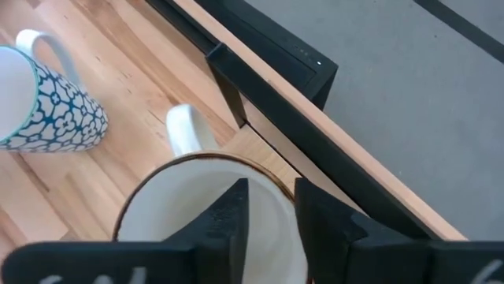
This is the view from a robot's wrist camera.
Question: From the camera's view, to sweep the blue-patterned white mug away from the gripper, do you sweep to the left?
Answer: yes

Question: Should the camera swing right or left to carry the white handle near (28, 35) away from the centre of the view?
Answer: right

